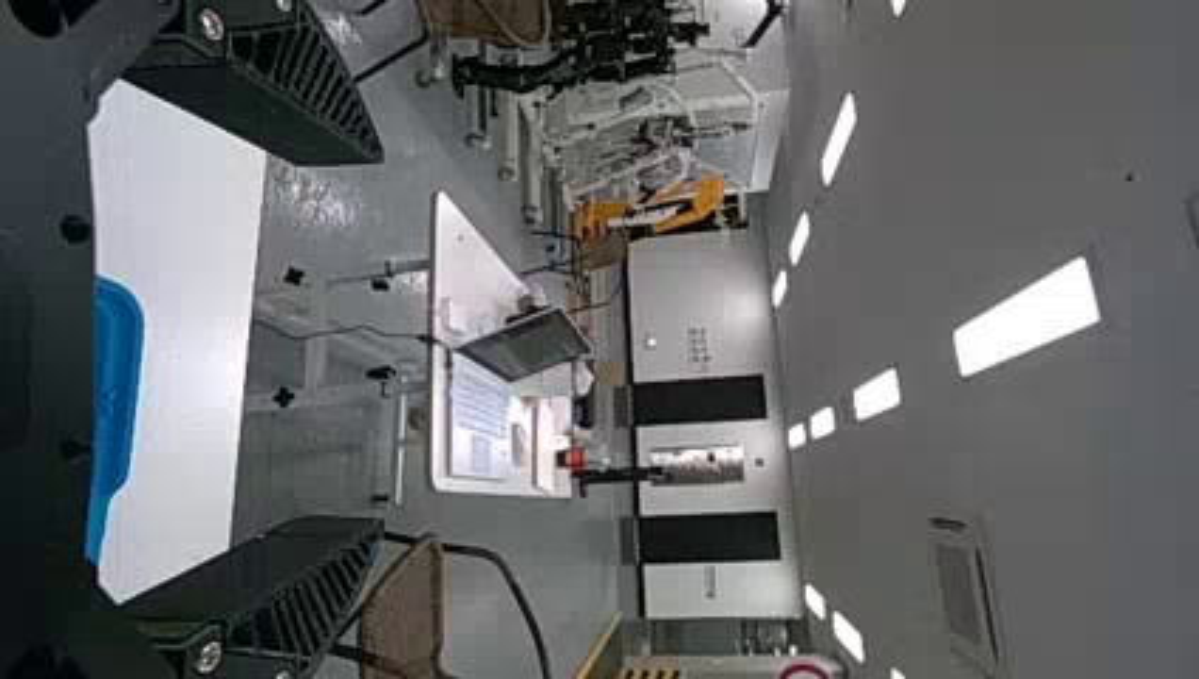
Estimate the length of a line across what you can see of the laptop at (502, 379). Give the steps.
Actual span ≈ 34.4 cm
Edge pixels: (450, 456), (551, 309)
Apparent span = √((551 − 450)² + (456 − 309)²) = 178 px
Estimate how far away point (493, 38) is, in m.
2.057
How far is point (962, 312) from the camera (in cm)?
347.3
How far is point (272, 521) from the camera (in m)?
1.681
